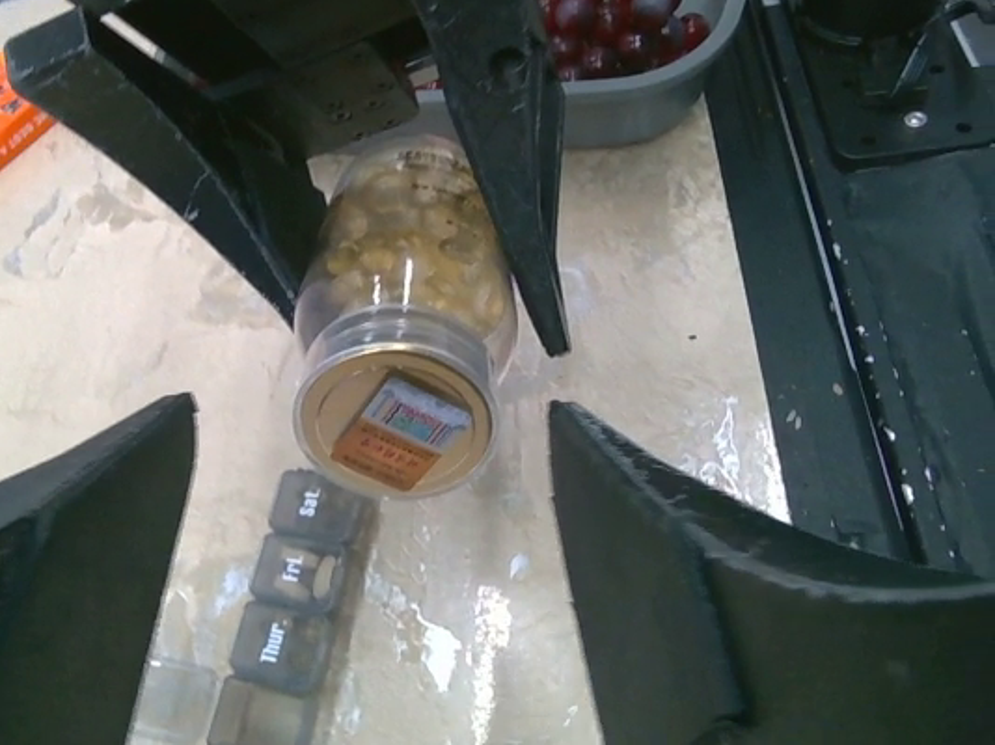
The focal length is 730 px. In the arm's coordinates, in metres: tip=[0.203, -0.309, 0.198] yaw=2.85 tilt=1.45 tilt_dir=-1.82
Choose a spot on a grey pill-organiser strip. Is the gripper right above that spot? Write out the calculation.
Grey pill-organiser strip: pixel (291, 595)
Going straight down, the gripper lands at: (370, 423)
Gap right in the picture ≈ -0.095 m
Gap up in the picture ≈ 0.008 m, ignoring height (the point only appears below the landing spot because of the viewpoint)
Picture right, in the arm's axes = (cos(yaw), sin(yaw)) = (cos(2.85), sin(2.85)) = (-0.958, 0.287)
Picture up, in the arm's axes = (-sin(yaw), cos(yaw)) = (-0.287, -0.958)
Move = gap right * picture right + gap up * picture up = -0.095 * (-0.958, 0.287) + 0.008 * (-0.287, -0.958) = (0.089, -0.035) m
Goal = tip + move = (0.203, -0.309) + (0.089, -0.035) = (0.292, -0.344) m
Length of the move = sqrt(0.089^2 + (-0.035)^2) = 0.096 m
Lined up (within 0.02 m)? 0.096 >= 0.02, so no
